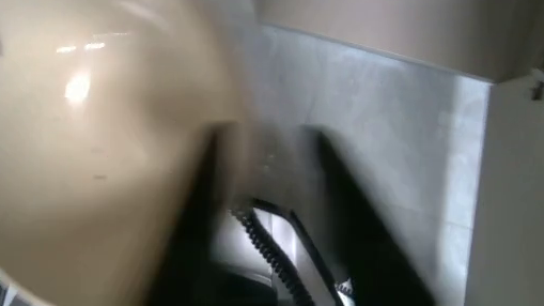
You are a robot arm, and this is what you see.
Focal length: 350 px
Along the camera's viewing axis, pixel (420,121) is 678 mm out.
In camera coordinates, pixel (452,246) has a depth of 689 mm.
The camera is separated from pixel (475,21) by 543 mm.
